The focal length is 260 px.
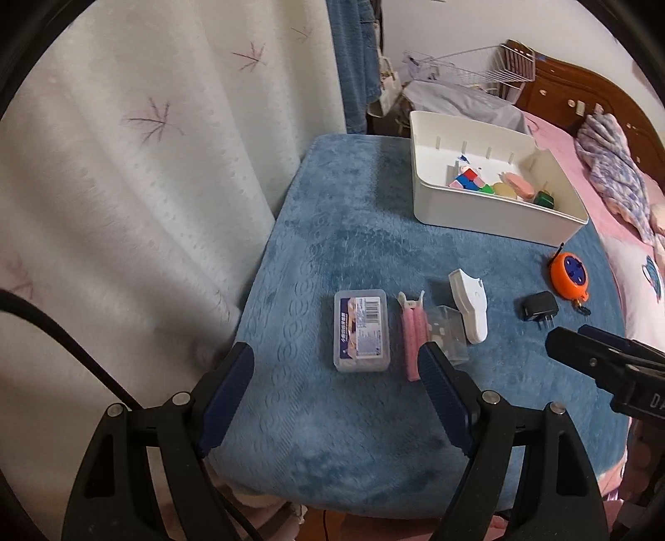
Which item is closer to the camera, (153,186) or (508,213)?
(153,186)

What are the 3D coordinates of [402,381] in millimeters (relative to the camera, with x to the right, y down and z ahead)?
(76, 113, 256)

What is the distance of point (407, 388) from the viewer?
25.2 centimetres

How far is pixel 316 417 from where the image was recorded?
0.247m

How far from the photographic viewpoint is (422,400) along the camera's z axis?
0.797 ft

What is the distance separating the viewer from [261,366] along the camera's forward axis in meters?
0.281

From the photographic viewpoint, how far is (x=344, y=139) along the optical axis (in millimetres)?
491

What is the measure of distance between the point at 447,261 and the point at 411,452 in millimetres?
243

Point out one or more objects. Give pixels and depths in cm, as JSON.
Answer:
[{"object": "blue cloth", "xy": [353, 233], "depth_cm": 36.1}]

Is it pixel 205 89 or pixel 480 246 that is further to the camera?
pixel 480 246

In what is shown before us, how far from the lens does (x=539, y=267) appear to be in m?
0.299

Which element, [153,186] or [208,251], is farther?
[208,251]

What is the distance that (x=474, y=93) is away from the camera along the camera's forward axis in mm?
716

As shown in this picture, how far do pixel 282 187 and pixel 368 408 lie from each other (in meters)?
0.395

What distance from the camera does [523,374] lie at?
233 millimetres

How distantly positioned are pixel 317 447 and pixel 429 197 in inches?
12.89

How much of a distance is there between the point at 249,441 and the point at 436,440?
208 millimetres

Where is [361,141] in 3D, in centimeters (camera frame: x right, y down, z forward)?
(5.9, -28.8, 48.3)
